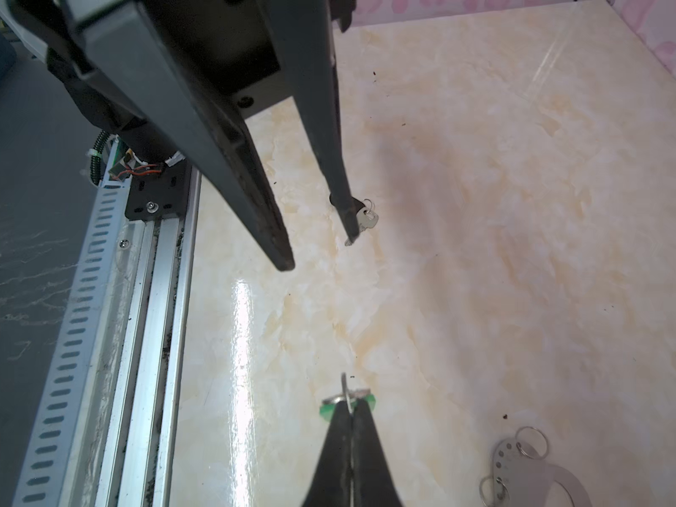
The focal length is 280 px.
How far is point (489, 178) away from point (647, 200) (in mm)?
186

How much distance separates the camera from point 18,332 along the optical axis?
1.025 ft

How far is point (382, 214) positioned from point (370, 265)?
0.214ft

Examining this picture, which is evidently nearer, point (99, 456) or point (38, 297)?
point (99, 456)

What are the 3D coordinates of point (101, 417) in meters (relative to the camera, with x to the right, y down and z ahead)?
(-0.221, 0.144, 0.275)

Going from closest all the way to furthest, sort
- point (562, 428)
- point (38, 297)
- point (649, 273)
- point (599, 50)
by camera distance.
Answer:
point (562, 428) → point (649, 273) → point (38, 297) → point (599, 50)

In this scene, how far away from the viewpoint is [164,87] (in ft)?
0.261

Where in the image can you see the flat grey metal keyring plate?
(530, 478)

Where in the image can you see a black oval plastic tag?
(358, 205)

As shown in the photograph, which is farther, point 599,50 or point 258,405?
point 599,50

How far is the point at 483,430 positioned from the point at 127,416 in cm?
33.2

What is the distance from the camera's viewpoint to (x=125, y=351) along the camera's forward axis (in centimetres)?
29.9

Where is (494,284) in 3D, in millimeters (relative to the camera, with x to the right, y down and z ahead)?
(171, 32, 300)

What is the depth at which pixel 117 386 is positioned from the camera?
28.5cm

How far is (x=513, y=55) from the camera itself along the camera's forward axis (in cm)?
44.8

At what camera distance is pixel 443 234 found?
0.328 meters

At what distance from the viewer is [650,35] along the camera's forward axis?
0.459m

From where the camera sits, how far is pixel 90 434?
10.63 inches

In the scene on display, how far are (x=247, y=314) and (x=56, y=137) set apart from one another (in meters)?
0.397
